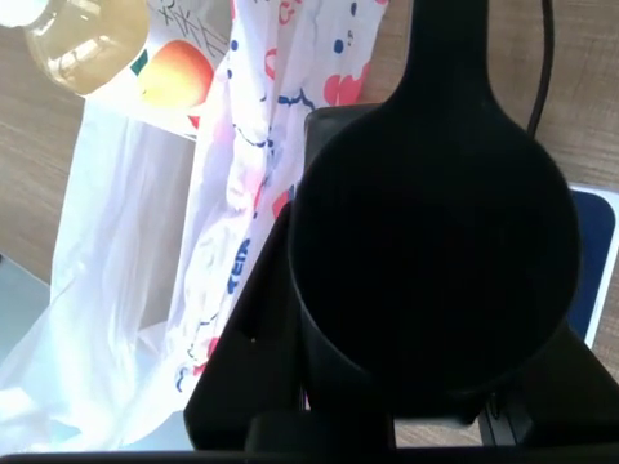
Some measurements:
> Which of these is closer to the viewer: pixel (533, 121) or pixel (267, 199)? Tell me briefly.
Pixel (533, 121) is closer to the camera.
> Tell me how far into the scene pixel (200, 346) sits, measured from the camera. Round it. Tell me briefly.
The depth is 10 inches.
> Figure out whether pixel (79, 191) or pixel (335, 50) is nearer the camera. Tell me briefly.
The nearer one is pixel (335, 50).
